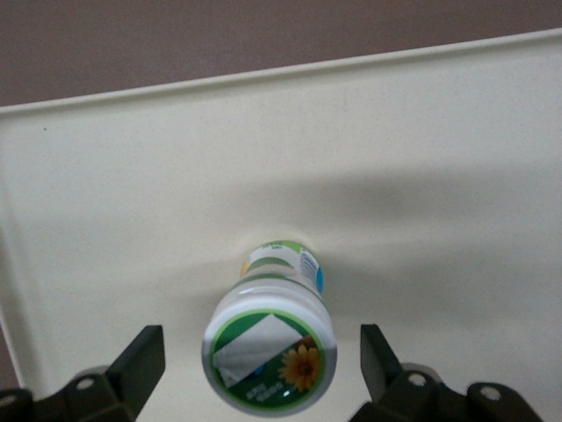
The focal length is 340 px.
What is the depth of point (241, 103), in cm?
20.0
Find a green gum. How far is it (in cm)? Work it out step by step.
Location: (270, 352)
Endpoints: (202, 344), (330, 318)
Size in the image = √((330 − 202)² + (344 − 318)²) = 131 px
Physical size ≈ 4.8 cm
Depth = focal length × physical size / size in the image = 340 × 4.8 / 131 = 12.5 cm
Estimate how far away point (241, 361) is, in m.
0.123
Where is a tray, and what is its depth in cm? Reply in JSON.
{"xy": [132, 177], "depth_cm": 21.1}
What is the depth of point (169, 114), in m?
0.203
